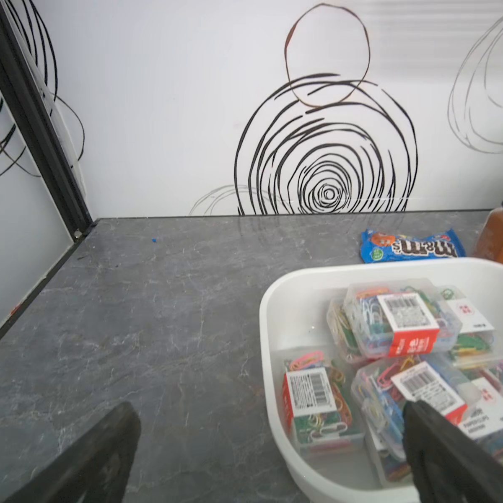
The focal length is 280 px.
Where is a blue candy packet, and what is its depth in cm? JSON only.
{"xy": [383, 247], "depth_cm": 37.1}
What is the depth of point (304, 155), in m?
0.471
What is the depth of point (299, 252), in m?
0.391
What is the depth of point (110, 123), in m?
0.436
